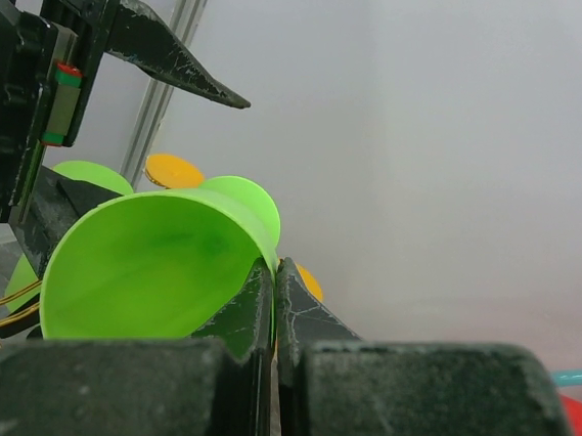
The distance between the camera and point (173, 54) comes out to 159 millimeters.
Point (461, 9) is at a depth of 459 millimeters.
The distance between the camera and point (378, 31) comes out to 514 millimeters.
In camera coordinates, point (390, 123) has a depth of 525 millimeters.
A straight line from point (378, 31) to point (461, 9) would be 99 millimeters long.
Judging by eye, point (349, 247) is 585 millimeters from the camera.
From the lens, point (308, 188) is about 608 millimeters away.
